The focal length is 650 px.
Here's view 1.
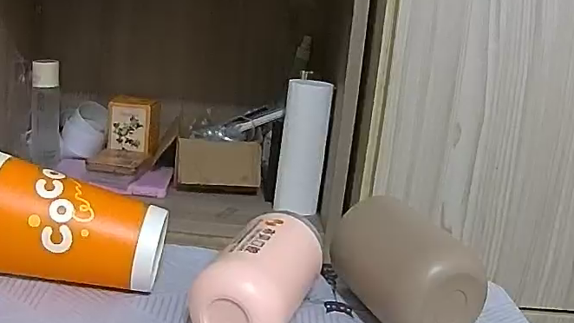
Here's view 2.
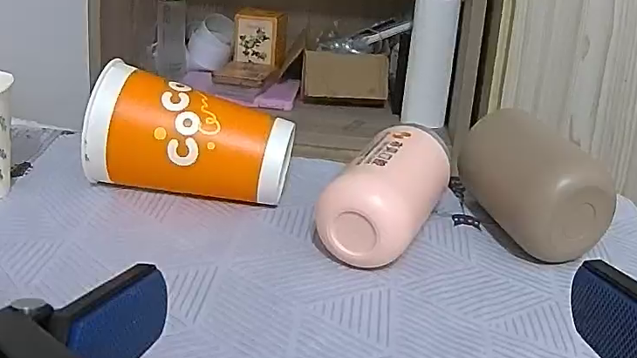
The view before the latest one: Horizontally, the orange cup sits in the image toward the left.
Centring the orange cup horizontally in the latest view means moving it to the right.
